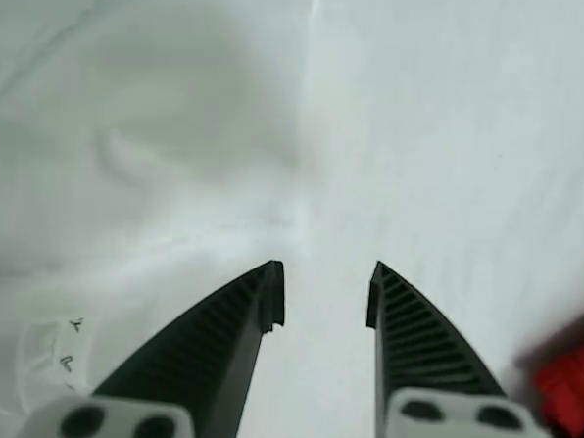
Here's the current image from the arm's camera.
The camera is separated from the spot at (198,380) by 8.8 cm.
Between the spot at (186,27) and the spot at (181,367), the greater distance from the camera belongs to the spot at (186,27).
Comparing how far the spot at (54,298) and the spot at (75,56) are from the camera, the nearer is the spot at (75,56).
The depth of the spot at (308,58) is 14.3 cm.
The distance between the lens and the spot at (94,107) is 14.8 cm.
